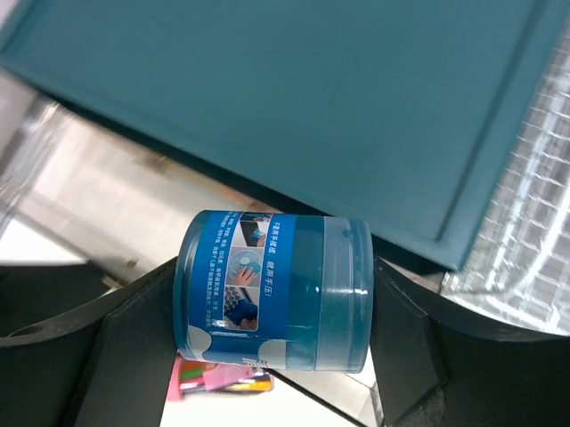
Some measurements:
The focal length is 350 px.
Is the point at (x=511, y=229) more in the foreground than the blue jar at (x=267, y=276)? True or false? False.
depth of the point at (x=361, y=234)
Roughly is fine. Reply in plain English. The point at (x=361, y=234) has a depth from the camera of 12 centimetres.
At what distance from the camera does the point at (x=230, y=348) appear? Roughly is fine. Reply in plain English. The range from the camera to the point at (x=230, y=348) is 11 centimetres.
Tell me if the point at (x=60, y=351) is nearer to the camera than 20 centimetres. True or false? True.
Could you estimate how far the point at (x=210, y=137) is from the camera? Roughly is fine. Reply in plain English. The depth of the point at (x=210, y=137) is 20 centimetres.
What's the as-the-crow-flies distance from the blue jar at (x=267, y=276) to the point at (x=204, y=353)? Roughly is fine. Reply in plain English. The blue jar at (x=267, y=276) and the point at (x=204, y=353) are 4 centimetres apart.
